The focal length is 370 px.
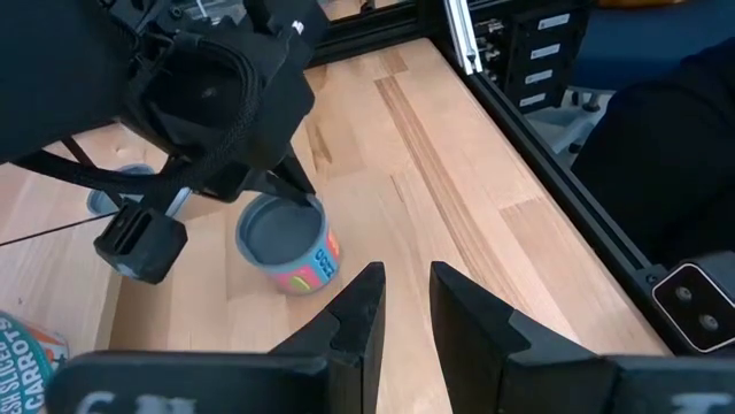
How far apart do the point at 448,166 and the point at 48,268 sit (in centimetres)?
33.8

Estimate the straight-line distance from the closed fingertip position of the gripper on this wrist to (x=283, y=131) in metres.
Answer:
0.099

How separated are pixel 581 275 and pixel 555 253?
0.078 feet

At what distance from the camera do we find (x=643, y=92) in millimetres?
510

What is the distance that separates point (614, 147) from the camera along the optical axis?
510 millimetres

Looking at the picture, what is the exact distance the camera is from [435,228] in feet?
1.025

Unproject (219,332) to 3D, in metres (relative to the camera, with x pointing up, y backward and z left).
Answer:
(-0.092, -0.280, 0.114)

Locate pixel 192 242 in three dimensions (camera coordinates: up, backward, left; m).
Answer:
(-0.028, -0.336, 0.162)

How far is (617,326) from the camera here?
249 mm

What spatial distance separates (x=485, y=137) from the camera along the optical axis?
1.213 feet

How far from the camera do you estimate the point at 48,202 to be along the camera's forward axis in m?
0.397

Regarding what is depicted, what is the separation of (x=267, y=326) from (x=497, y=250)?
0.613ft

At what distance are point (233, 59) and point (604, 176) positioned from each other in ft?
1.702

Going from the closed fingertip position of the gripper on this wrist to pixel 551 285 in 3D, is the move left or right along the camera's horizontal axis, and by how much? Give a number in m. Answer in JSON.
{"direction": "right", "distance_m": 0.122}

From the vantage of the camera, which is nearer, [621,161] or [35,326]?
[35,326]

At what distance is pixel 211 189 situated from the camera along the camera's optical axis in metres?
0.212

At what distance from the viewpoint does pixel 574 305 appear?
0.855 feet

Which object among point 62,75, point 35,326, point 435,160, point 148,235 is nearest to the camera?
point 62,75

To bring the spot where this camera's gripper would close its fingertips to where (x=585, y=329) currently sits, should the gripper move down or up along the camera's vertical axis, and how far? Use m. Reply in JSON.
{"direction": "down", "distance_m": 0.061}

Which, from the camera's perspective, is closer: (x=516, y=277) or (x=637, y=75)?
(x=516, y=277)

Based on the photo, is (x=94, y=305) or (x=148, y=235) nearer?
(x=148, y=235)

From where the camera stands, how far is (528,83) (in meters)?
0.580

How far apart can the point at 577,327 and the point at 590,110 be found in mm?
1278

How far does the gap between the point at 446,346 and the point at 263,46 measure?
0.151 metres

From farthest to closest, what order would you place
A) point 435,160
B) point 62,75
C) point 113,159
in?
point 113,159, point 435,160, point 62,75

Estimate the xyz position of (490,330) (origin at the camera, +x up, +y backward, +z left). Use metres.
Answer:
(-0.021, -0.066, -0.021)

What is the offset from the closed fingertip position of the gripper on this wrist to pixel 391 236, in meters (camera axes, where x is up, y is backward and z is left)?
(-0.002, -0.204, -0.007)
